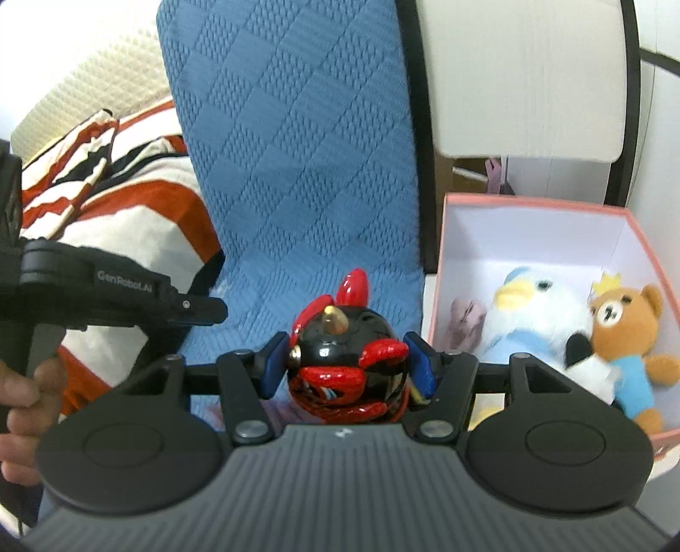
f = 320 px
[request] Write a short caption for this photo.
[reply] A gripper holds a shiny red and black object in front of a quilted blue cover, with a bin of plush toys to the right.
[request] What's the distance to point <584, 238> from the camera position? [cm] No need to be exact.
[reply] 33 centimetres
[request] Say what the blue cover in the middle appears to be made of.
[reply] It appears to be made of quilted fabric.
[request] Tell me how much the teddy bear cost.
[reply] I can't tell what the bear cost, since no price is visible in the photo.
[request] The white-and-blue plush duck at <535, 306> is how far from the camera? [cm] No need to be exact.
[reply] 23 centimetres
